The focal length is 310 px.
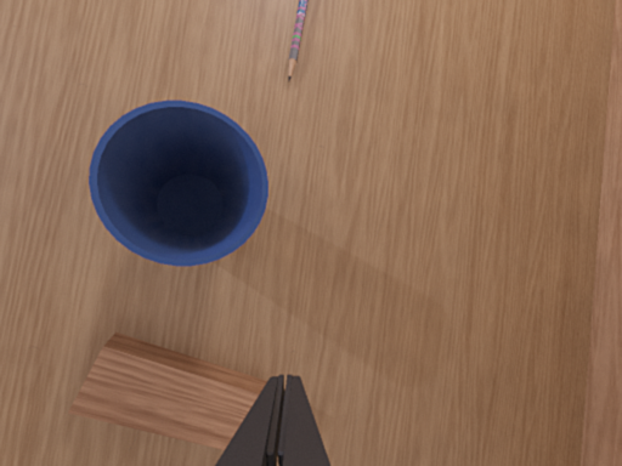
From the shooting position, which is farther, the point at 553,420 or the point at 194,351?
the point at 553,420

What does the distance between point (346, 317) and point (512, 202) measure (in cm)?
24.5

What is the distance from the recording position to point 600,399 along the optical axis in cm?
39.1

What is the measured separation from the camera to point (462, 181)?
339 millimetres

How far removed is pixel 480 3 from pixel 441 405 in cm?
44.6

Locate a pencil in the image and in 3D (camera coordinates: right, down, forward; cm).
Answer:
[297, 35], at (-1.2, -17.0, 26.8)

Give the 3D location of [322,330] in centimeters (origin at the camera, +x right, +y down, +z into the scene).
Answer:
(1.0, 8.8, 28.0)

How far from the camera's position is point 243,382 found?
0.774 feet

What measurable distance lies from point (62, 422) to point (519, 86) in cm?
54.3

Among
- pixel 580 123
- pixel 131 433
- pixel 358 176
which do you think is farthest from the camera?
pixel 580 123

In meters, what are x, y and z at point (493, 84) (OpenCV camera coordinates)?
(0.210, -0.171, 0.357)

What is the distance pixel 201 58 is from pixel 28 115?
0.125 meters

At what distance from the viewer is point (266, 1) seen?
267mm

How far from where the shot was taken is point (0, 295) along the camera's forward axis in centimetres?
20.3

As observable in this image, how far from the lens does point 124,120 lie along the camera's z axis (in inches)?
5.33

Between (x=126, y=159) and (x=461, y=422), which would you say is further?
(x=461, y=422)

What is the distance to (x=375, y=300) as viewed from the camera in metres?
0.300

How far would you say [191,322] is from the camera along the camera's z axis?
24.2cm

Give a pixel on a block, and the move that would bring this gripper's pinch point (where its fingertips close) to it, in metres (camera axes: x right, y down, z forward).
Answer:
(165,392), offset (-0.088, 0.056, 0.104)

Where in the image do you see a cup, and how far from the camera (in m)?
[179,182], 0.237 m
